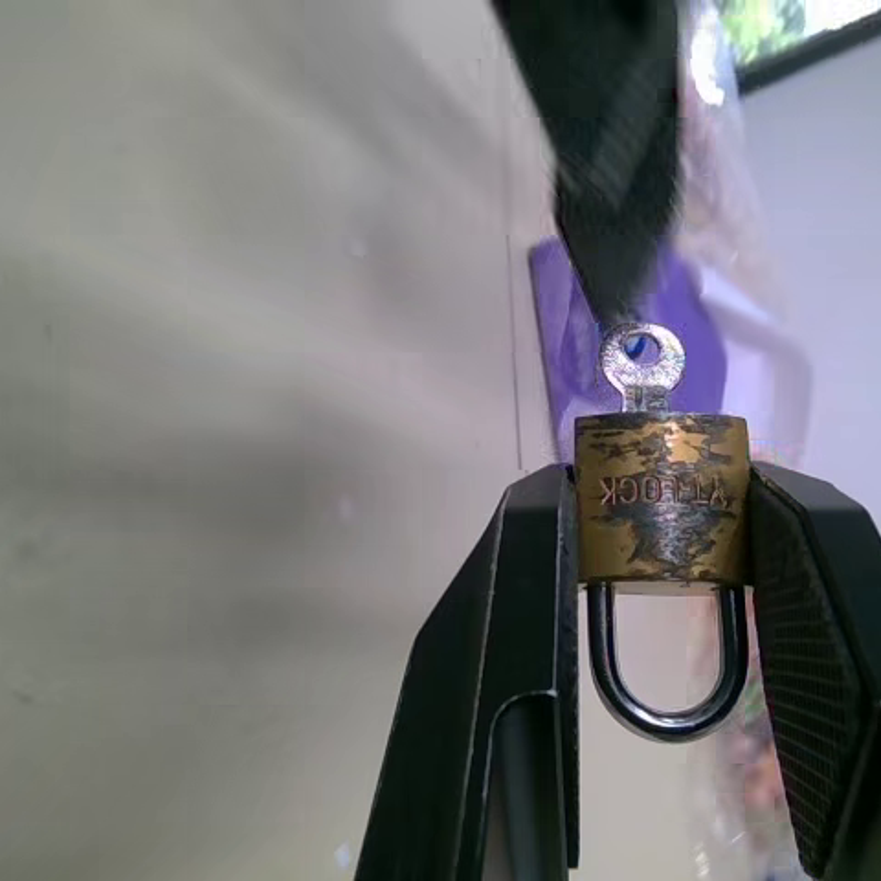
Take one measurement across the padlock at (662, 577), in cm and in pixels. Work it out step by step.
Real size ≈ 6.1 cm
Opposite edges: (662, 327), (662, 738)
Apparent size = 738 - 327 = 411 px
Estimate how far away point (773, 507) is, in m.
0.08
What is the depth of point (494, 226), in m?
0.35
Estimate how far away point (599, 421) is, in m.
0.10
